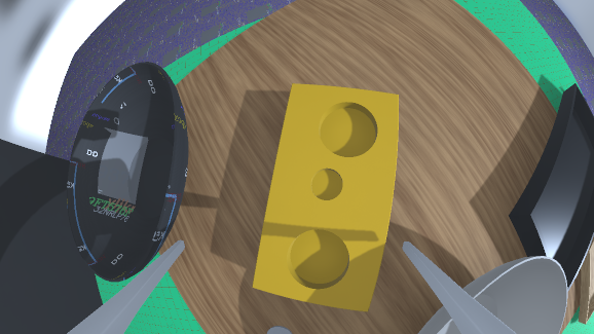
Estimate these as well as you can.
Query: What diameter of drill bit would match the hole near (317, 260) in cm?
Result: ~3.5cm.
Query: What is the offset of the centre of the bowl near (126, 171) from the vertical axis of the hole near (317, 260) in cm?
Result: ~16.5cm.
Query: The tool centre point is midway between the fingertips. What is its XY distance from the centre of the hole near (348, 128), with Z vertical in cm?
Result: ~7.1cm.
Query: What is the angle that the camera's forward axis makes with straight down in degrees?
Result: ~16 degrees.
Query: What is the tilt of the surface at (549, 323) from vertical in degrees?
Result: ~20 degrees.
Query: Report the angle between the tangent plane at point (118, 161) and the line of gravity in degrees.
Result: ~51 degrees.
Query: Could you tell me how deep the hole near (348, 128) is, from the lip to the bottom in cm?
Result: ~0.8cm.
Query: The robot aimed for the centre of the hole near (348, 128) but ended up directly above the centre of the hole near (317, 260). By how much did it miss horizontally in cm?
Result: ~7.6cm.
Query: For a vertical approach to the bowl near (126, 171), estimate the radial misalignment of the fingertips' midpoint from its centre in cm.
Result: ~15.3cm.
